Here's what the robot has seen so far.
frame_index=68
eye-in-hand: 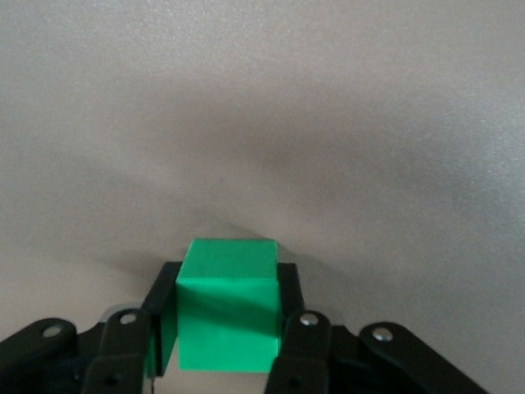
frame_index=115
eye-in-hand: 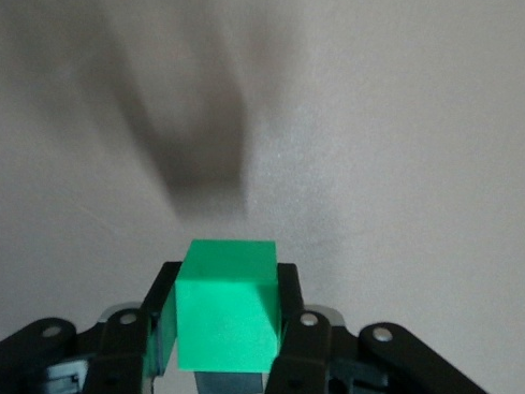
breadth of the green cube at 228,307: 3.3 centimetres
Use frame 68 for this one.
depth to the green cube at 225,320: 13.7 centimetres
